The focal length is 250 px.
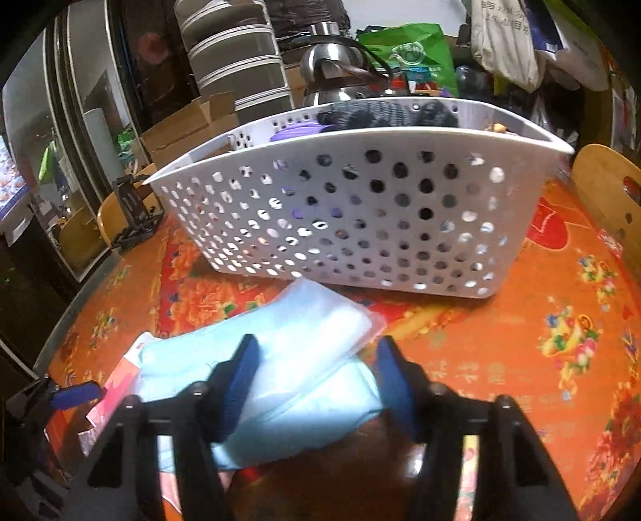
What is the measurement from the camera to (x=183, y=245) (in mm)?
330

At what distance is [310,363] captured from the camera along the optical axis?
115mm

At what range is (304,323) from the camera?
13.0 cm

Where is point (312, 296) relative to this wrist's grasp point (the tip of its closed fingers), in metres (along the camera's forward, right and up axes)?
(0.011, -0.004, 0.024)

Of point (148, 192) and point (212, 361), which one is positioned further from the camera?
point (148, 192)

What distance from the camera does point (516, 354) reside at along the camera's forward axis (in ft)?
0.390

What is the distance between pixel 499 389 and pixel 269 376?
0.449 feet

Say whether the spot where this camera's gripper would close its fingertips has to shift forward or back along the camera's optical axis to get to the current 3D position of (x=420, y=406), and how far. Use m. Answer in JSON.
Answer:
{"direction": "back", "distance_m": 0.060}

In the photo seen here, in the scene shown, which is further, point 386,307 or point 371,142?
point 386,307

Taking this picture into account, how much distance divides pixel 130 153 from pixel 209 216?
6.553 ft

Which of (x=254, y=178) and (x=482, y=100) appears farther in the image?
(x=482, y=100)

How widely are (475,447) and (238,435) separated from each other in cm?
12.7

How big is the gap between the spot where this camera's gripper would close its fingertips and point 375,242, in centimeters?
6.4

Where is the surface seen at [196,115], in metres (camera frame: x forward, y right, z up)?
(0.369, -0.240, 0.317)

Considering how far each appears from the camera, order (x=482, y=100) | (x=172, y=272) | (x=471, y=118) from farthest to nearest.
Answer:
1. (x=482, y=100)
2. (x=172, y=272)
3. (x=471, y=118)

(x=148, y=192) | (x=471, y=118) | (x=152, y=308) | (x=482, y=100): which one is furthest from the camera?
(x=482, y=100)

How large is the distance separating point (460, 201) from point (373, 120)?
0.343ft

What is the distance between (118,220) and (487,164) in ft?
2.332

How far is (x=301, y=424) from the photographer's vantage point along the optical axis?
0.102m

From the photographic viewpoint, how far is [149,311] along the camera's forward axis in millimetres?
239

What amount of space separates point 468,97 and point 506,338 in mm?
1088

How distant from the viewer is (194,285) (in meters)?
0.252

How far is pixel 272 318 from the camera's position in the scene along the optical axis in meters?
0.141

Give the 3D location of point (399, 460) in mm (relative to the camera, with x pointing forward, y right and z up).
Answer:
(99, 44, -100)

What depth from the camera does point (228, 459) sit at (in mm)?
92

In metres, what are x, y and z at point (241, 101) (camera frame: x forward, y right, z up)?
(0.462, -0.183, 0.413)

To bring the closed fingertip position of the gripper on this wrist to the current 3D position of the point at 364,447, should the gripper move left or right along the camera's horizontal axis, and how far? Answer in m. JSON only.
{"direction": "right", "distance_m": 0.025}
